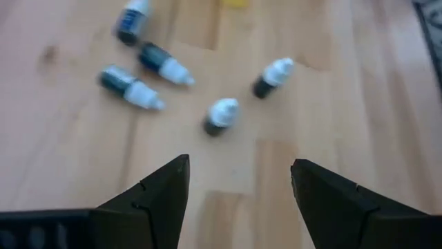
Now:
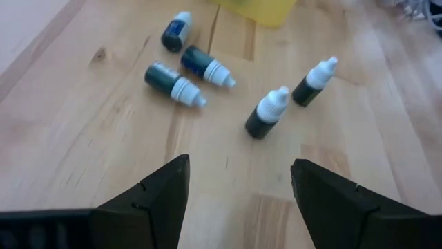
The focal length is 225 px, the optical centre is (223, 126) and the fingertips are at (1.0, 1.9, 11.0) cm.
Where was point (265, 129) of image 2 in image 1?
[219, 131]
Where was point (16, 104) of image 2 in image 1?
out of view
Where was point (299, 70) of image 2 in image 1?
[262, 57]
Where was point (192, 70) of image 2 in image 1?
[149, 66]
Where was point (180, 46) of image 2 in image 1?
[136, 41]
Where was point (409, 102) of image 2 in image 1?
[367, 83]
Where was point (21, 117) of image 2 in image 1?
out of view
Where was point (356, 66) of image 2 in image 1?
[323, 48]
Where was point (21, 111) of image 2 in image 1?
out of view
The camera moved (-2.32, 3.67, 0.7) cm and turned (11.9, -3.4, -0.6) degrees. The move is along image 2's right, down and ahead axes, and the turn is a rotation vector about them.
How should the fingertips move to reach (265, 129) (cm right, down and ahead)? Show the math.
In image 1: (219, 131)
Lens distortion: small
Without the rotation = (219, 131) rotated by (-11.9, 3.4, 0.6) degrees = (232, 179)
Shift in y = 179 − 129 = 50 px
Pixels from centre = 179 − 126 = 53 px
Depth = (focal length × move down − pixels from centre × move ahead) ÷ shift = (225 × 3.67 − 53 × 0.7) ÷ 50 = (825.75 − 37.1) ÷ 50 = 788.65 ÷ 50 = 15.8 cm
Right of the camera = (x − centre x) × depth ÷ focal length = (265 − 223) × 15.8 ÷ 225 = 2.9 cm
Down from the camera = (y − centre y) × depth ÷ focal length = (129 − 126) × 15.8 ÷ 225 = 0.2 cm
Offset = (right, down, depth) − fingertips = (2.9, 0.2, 15.8) − (1.0, 1.9, 11.0) = (1.9, -1.7, 4.8) cm
Would closing now pinch that exact spot? no
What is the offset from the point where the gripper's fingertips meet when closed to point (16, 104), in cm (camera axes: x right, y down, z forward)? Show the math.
In image 1: out of view, so can't triangulate
Estimated depth ≈ 14.0 cm
Right of the camera ≈ -13.1 cm
Down from the camera ≈ -1.4 cm
Offset = (right, down, depth) − fingertips = (-13.1, -1.4, 14.0) − (1.0, 1.9, 11.0) = (-14.1, -3.3, 3.0) cm
Would closing now pinch that exact spot? no
